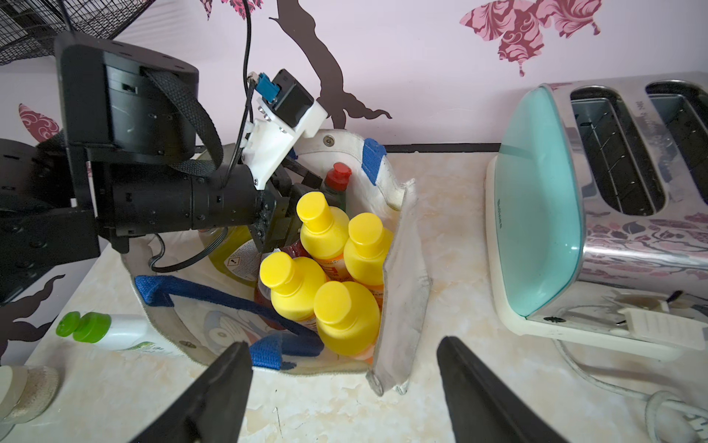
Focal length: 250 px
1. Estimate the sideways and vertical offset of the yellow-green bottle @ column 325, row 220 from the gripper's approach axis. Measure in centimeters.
2.0 cm to the left / 2.0 cm down
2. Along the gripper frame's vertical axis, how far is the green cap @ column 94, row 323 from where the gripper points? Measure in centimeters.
15.0 cm down
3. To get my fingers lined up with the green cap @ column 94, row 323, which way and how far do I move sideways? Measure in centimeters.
29.5 cm to the left
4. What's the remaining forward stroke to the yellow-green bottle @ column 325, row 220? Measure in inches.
5.5 in
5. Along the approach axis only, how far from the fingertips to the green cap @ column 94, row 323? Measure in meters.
0.140 m
